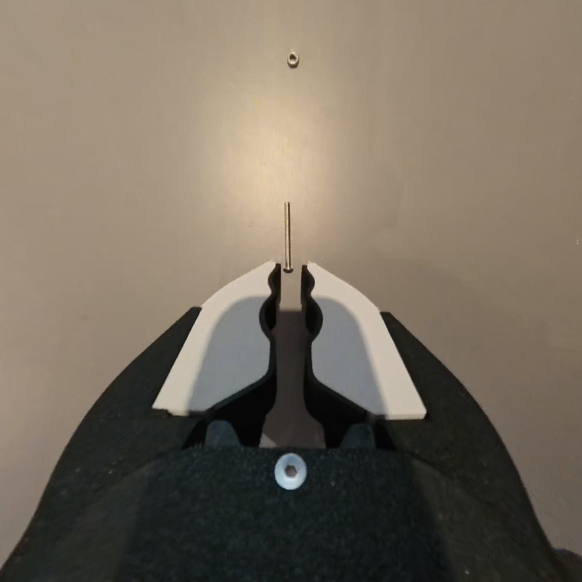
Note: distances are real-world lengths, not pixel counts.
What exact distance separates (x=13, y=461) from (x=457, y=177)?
0.964 ft

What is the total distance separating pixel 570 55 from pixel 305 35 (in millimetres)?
137

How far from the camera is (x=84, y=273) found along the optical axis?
14.3 cm

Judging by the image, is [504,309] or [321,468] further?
[504,309]

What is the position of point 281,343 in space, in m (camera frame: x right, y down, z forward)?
(-0.005, 0.030, 0.153)

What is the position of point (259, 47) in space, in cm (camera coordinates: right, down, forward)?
(-1.5, -12.0, 13.0)

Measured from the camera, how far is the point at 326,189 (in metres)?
0.141

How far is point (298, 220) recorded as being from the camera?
5.63 inches

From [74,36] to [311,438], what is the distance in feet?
0.791

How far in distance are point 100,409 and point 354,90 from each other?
0.166 m

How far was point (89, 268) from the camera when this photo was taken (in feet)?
0.468

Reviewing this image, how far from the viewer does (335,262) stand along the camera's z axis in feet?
0.483

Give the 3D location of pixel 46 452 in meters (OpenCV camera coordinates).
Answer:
(-0.139, 0.092, 0.157)

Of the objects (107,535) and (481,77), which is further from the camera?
(481,77)

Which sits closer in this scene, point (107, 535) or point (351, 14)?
point (107, 535)

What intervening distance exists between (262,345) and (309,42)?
149 millimetres

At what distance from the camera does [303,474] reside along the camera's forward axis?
50 mm

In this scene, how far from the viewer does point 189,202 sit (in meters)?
0.140

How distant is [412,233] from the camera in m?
0.146

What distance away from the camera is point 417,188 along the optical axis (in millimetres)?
143

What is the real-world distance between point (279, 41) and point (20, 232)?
162 millimetres
